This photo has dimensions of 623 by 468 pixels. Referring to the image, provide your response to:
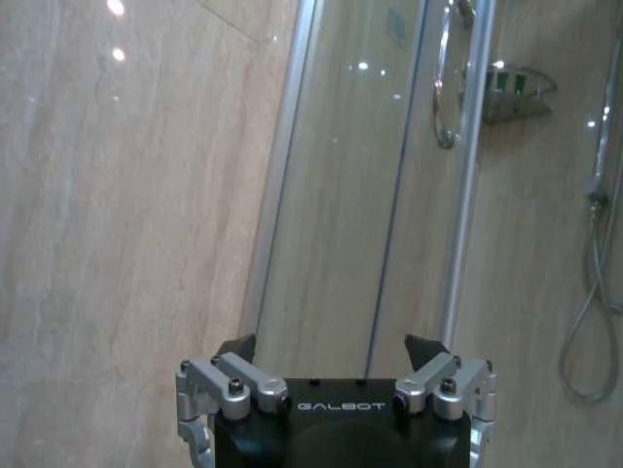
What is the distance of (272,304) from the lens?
0.713 m

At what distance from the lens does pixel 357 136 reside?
0.546 metres

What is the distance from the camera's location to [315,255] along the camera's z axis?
59.4 centimetres

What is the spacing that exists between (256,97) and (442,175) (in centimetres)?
46.8

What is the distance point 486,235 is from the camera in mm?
1173

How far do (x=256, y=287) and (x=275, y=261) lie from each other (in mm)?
63

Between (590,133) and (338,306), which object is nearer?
(338,306)

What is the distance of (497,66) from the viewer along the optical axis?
43.93 inches

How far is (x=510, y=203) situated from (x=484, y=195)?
10.1 centimetres

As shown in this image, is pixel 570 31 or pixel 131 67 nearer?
pixel 131 67

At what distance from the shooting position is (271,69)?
740mm

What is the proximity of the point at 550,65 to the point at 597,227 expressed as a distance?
1.524ft

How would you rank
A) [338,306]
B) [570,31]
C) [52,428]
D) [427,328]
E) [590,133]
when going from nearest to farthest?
[427,328], [338,306], [52,428], [590,133], [570,31]

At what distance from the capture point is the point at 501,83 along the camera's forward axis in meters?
1.120

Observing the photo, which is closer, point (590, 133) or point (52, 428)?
point (52, 428)

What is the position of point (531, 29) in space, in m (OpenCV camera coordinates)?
(0.799, -0.577, 1.160)

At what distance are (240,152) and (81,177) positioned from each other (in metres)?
0.299

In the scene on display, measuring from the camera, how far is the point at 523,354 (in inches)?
39.58

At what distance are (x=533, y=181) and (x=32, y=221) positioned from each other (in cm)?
133.7

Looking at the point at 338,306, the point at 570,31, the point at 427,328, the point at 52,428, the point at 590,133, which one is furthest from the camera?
the point at 570,31

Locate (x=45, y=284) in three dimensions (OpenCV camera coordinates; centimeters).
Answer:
(-46.7, 5.8, 54.6)

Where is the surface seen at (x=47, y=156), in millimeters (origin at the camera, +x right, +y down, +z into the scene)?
(-455, -105, 536)

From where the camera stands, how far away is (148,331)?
63.7 centimetres
